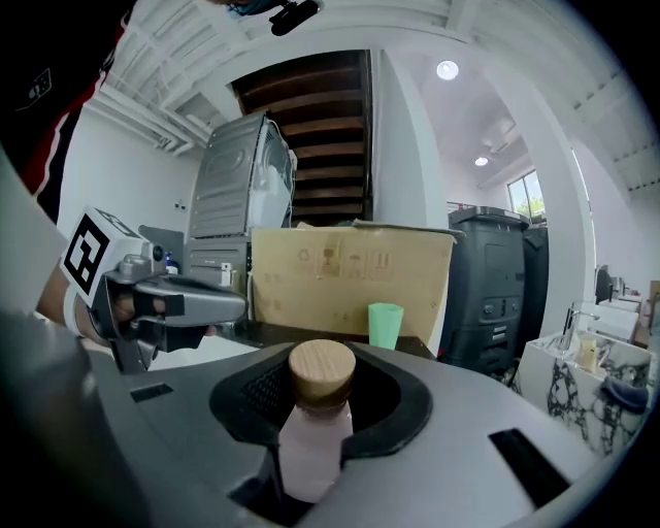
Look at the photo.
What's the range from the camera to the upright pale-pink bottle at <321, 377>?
~6.4 cm
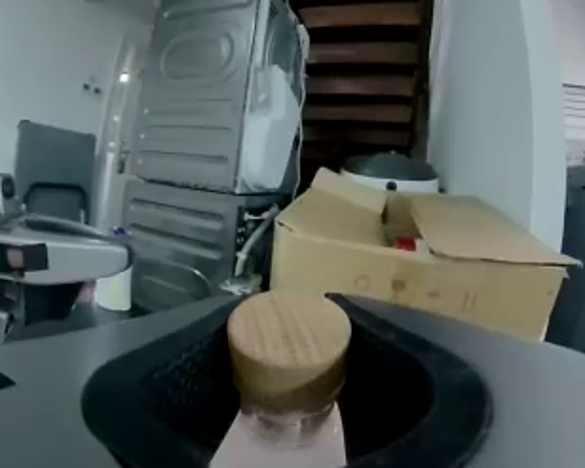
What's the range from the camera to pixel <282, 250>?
~56.6 cm
